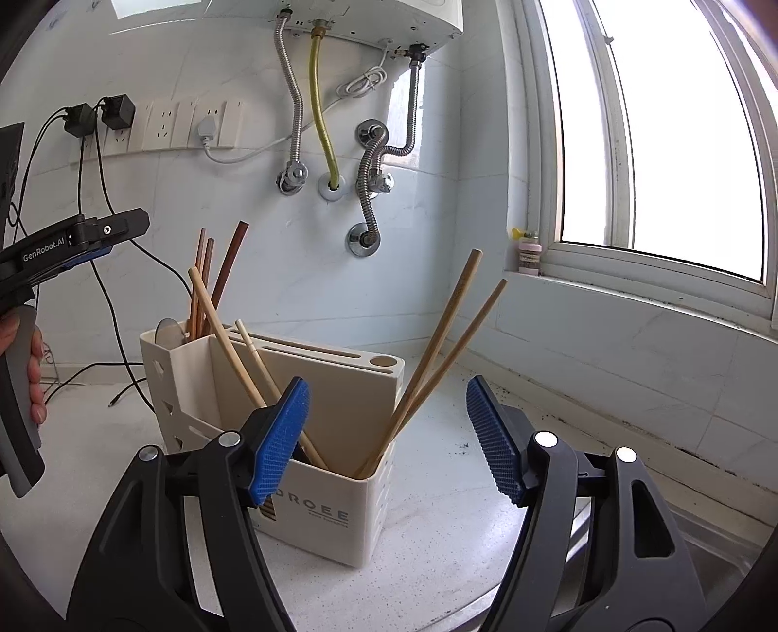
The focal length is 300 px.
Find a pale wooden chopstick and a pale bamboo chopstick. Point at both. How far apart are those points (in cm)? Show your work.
Pale wooden chopstick: pixel (492, 299), depth: about 17.2 cm
Pale bamboo chopstick: pixel (431, 345), depth: about 17.3 cm
Gap in the image plane: about 4.6 cm
Depth gap = 17.3 - 17.2 = 0.1 cm
Distance = sqrt(gap in the image plane^2 + depth gap^2) = sqrt(4.6^2 + 0.1^2) = 4.6 cm
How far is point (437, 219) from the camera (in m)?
0.613
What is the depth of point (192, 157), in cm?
36.5
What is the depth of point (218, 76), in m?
0.336
